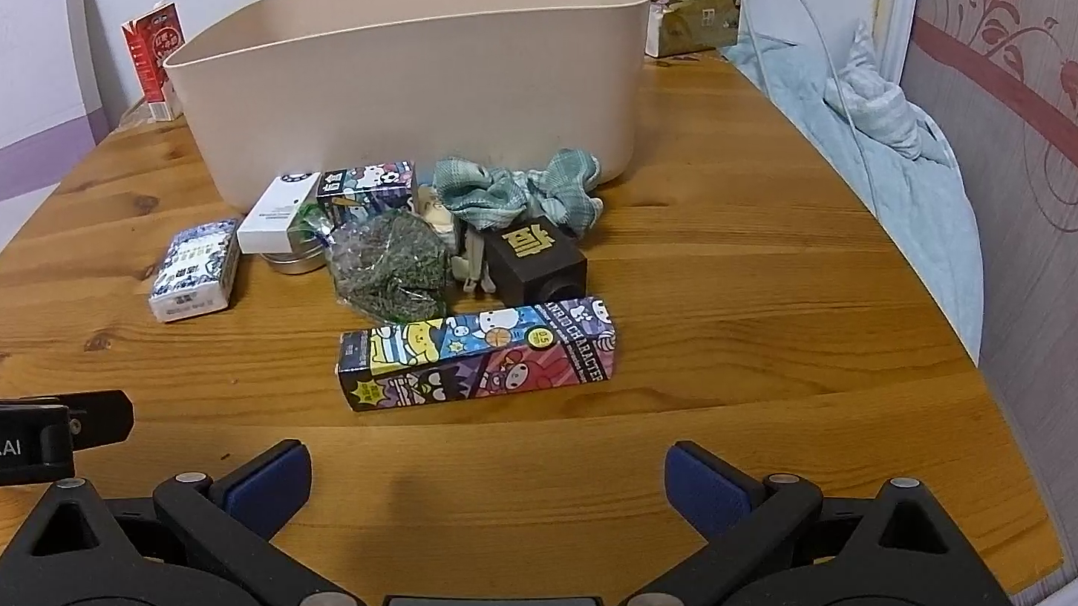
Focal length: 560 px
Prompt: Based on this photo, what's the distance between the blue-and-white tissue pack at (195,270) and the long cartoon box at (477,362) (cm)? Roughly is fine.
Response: 17 centimetres

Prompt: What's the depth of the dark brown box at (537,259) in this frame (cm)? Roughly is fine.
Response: 24 centimetres

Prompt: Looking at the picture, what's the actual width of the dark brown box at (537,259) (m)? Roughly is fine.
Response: 0.04 metres

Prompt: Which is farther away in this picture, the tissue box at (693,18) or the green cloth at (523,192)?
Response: The tissue box

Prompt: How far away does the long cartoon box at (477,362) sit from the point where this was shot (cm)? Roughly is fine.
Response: 22 centimetres

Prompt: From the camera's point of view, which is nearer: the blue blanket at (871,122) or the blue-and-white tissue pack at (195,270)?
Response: The blue-and-white tissue pack

